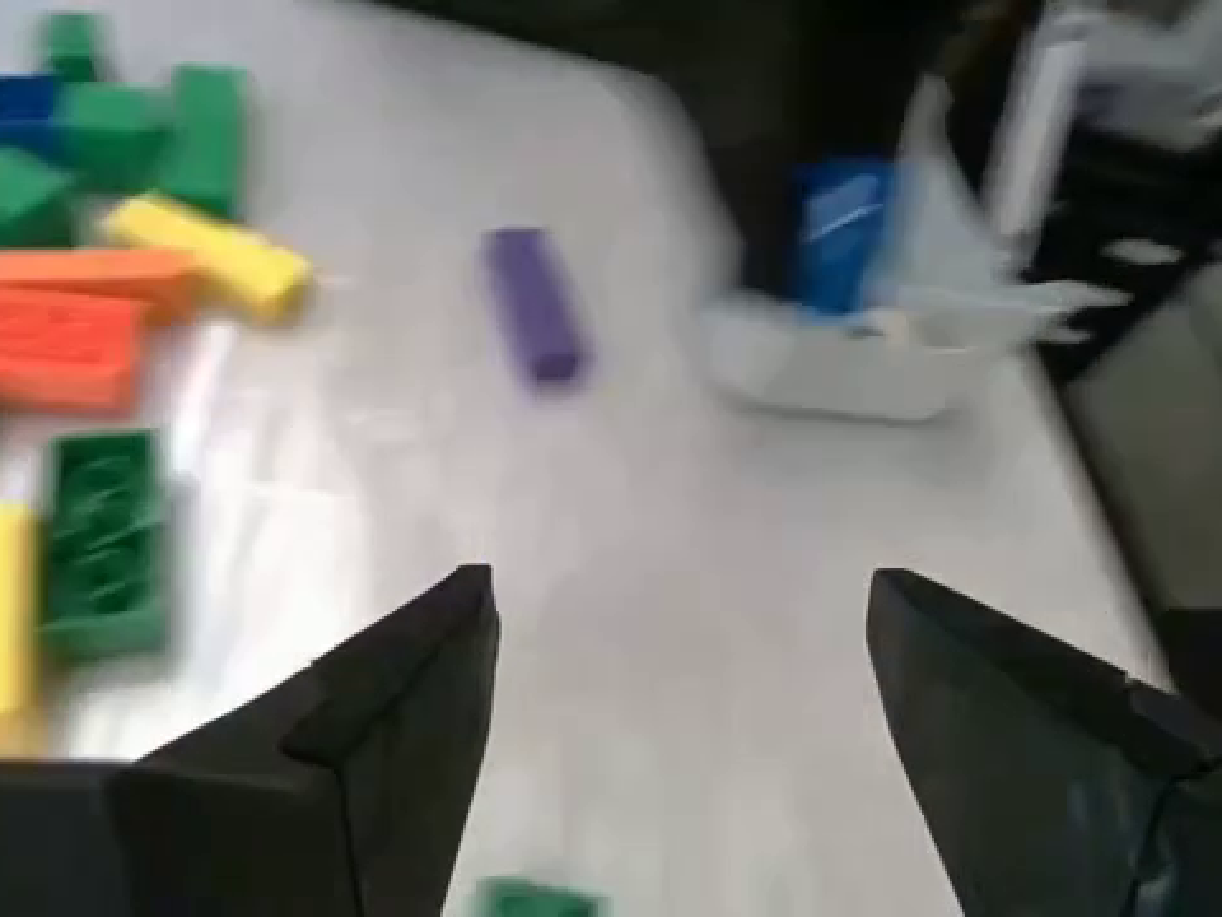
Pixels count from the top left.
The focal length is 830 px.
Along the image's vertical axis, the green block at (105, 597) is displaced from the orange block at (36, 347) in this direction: down.
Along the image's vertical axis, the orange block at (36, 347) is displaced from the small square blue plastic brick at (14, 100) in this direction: down.
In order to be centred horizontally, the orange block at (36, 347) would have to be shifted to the right.
